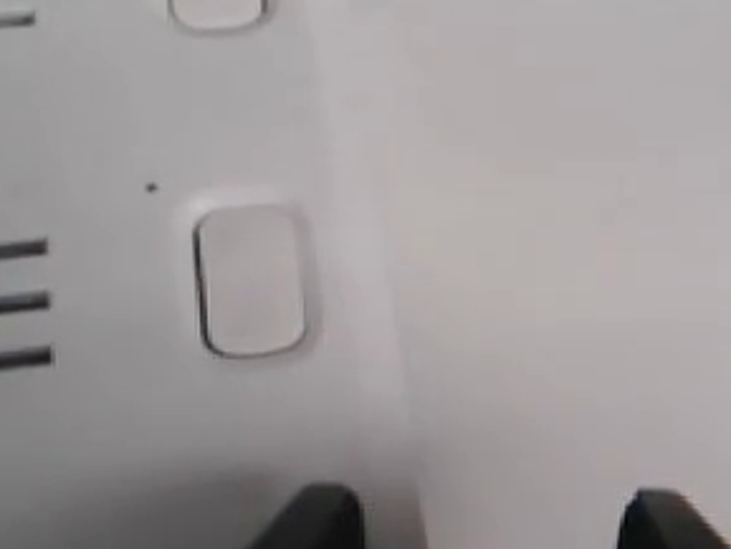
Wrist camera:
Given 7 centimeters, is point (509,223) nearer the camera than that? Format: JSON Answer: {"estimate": false}
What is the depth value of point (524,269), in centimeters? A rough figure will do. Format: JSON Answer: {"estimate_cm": 16}
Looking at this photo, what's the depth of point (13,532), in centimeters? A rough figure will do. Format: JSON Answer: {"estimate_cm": 12}
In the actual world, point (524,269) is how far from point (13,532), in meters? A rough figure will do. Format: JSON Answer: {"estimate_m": 0.07}
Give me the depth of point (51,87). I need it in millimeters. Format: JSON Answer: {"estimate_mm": 137}
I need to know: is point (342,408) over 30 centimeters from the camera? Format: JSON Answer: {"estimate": false}
